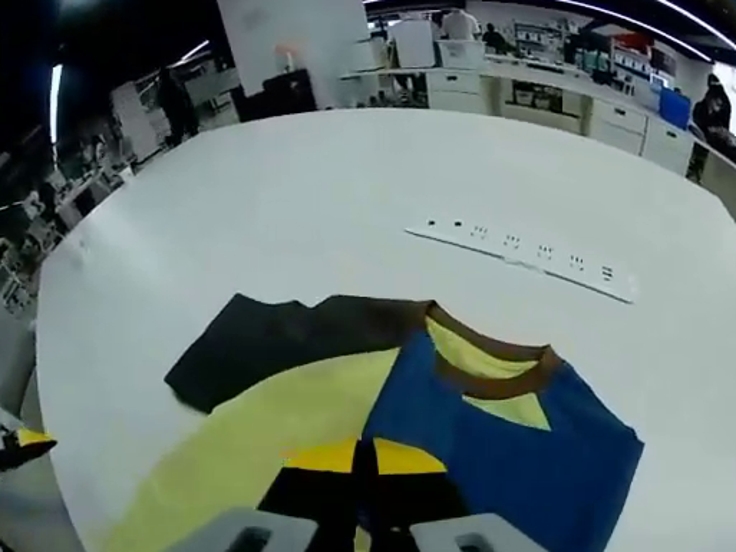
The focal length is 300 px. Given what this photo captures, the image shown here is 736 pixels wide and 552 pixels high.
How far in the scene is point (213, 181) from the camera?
680 mm

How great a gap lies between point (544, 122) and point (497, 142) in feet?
10.383

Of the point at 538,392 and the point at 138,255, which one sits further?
the point at 138,255

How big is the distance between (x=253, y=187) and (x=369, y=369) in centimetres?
48.9

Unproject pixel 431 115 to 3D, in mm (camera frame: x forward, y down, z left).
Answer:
(767, -462, -182)

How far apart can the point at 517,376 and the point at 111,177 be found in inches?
209.60

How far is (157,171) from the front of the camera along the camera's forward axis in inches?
40.18

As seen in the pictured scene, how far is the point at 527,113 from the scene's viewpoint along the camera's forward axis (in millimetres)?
2927

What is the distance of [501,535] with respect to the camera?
0.044 m

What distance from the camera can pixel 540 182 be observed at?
435 millimetres

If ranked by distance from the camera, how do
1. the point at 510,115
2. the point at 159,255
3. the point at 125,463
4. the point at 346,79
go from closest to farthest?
the point at 125,463 → the point at 159,255 → the point at 346,79 → the point at 510,115

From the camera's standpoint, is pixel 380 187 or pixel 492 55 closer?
pixel 380 187

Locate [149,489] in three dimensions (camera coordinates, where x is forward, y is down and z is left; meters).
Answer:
(0.172, 0.194, 0.203)

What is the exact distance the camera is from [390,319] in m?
0.273

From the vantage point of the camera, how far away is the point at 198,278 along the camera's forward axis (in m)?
0.385

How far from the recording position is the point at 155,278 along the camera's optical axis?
16.20 inches

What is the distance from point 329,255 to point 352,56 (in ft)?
7.294

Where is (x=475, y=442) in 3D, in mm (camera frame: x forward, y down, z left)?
(181, 116, -78)

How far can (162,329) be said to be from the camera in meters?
0.324

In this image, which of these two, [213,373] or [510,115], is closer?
[213,373]

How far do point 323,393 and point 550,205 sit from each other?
1.312ft

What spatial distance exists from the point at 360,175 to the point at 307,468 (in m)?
0.501

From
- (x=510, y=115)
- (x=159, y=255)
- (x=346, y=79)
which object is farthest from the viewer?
(x=510, y=115)
